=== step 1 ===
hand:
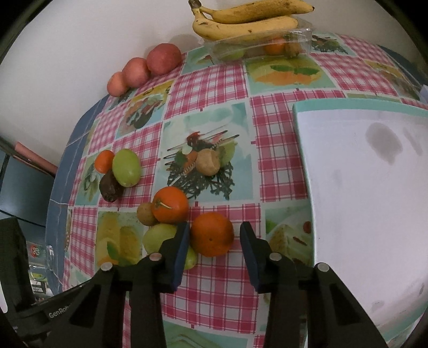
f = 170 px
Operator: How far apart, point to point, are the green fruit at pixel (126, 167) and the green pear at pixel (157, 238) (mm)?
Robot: Roughly 101 mm in a straight line.
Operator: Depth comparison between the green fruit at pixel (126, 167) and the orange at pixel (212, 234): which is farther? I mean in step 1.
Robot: The green fruit.
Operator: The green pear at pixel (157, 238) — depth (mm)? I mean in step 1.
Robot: The camera is 124 mm from the green pear at pixel (157, 238).
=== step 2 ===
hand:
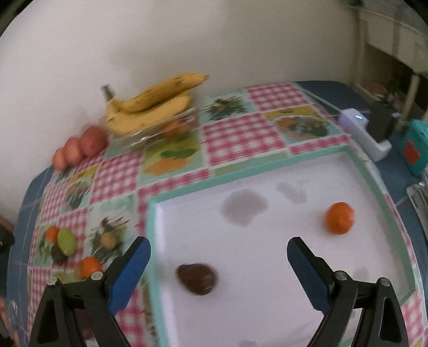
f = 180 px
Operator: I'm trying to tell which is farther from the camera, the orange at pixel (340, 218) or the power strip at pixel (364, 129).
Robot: Farther: the power strip
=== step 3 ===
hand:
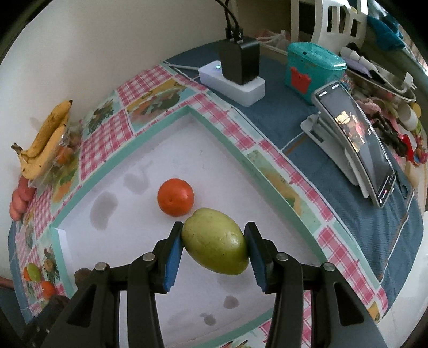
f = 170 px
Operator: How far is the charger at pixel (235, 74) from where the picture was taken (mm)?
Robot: I'd estimate 188 mm.
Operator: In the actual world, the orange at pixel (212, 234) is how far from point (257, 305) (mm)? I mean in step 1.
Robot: Just about 76 mm.
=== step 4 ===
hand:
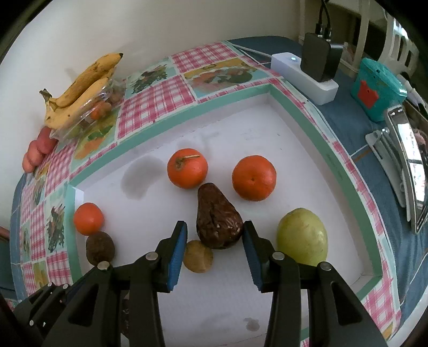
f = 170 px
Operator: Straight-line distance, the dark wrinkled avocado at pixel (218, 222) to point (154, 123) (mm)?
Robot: Roughly 160 mm in a straight line.
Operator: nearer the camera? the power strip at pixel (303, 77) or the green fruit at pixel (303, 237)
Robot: It's the green fruit.
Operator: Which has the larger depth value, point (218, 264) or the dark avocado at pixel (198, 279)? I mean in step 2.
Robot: Point (218, 264) is deeper.
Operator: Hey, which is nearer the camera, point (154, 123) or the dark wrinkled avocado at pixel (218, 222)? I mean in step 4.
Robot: The closer one is the dark wrinkled avocado at pixel (218, 222).
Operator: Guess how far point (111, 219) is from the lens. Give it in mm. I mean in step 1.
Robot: Close to 199 mm.
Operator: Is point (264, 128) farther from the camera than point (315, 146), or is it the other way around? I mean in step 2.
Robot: That's point (264, 128).
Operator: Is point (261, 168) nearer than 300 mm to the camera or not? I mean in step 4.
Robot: yes
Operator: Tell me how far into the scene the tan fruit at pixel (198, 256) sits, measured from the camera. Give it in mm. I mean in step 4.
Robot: Depth: 111 mm.
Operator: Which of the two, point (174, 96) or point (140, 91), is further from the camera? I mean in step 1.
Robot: Point (140, 91) is deeper.
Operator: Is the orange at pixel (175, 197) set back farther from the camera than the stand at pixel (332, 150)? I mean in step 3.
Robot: no
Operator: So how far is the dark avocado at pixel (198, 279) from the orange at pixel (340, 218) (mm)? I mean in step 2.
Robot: ~159 mm
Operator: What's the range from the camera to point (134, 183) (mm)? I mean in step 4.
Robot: The camera is 169 mm from point (134, 183).
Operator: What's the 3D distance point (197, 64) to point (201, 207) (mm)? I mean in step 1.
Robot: Around 278 mm, point to point.
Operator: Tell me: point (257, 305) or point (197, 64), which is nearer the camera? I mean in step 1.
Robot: Going with point (257, 305).
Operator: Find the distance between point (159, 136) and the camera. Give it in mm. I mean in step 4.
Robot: Somewhere near 170 mm.
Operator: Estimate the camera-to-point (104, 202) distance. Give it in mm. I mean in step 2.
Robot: Roughly 274 mm from the viewpoint.
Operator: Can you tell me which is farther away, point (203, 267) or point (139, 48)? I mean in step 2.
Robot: Point (139, 48), it's more distant.
